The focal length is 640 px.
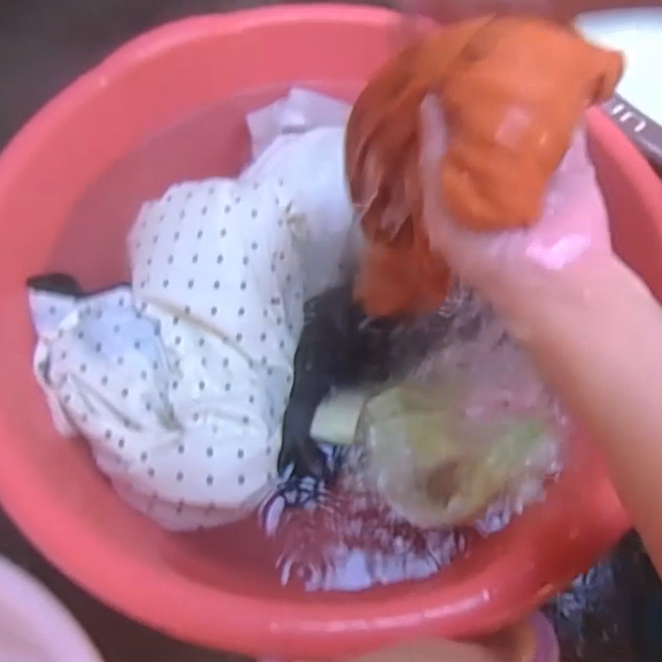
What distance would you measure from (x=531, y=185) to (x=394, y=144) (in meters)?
0.086

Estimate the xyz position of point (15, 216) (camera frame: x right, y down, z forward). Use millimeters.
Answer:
(-297, -108, 606)

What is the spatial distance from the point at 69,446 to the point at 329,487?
8.13 inches

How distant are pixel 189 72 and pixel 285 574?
467 millimetres

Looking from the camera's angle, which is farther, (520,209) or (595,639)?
(595,639)

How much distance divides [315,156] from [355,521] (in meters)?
0.335

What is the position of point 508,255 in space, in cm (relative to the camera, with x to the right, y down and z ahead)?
(8.6, -3.7, 31.3)

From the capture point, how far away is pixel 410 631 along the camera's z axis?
381mm

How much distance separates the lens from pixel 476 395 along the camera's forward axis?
1.708 feet

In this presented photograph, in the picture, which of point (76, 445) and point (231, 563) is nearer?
point (231, 563)

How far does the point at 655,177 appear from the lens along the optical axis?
57.6cm

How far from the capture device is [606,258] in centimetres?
31.9

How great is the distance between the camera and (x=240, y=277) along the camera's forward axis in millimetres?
526

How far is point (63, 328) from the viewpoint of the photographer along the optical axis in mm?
531

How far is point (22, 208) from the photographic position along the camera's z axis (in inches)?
23.88

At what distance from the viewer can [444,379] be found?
0.528 metres

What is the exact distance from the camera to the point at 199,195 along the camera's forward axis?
543mm

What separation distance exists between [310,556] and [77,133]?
0.438m

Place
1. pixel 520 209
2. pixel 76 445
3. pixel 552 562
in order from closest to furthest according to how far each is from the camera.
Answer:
pixel 520 209, pixel 552 562, pixel 76 445

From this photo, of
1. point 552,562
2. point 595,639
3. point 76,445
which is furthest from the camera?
point 595,639

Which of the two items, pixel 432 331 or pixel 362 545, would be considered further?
pixel 432 331

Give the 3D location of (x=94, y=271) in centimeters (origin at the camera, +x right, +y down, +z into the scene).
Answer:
(-24.5, -6.1, 66.7)

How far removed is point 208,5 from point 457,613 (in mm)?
1026
